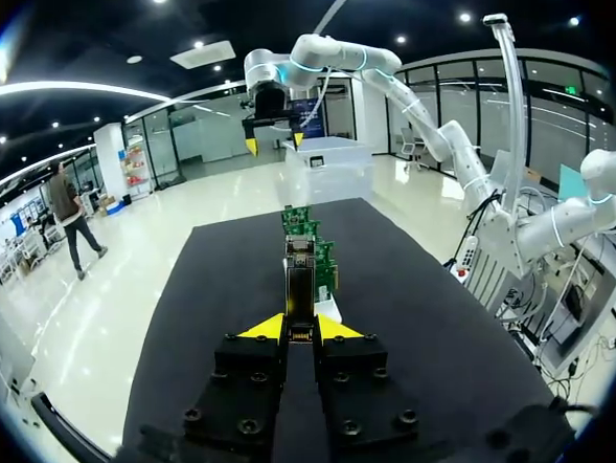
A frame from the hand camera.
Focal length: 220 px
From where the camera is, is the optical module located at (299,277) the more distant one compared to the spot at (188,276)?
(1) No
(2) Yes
(1)
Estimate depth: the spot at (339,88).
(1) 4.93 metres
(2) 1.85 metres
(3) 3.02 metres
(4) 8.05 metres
(1)
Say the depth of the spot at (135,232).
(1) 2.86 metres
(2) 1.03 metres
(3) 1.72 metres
(1)
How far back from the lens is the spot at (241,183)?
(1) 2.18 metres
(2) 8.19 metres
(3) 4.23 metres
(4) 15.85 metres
(3)
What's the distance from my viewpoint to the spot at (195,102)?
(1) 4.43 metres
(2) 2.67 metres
(1)
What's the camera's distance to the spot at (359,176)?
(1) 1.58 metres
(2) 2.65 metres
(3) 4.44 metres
(2)
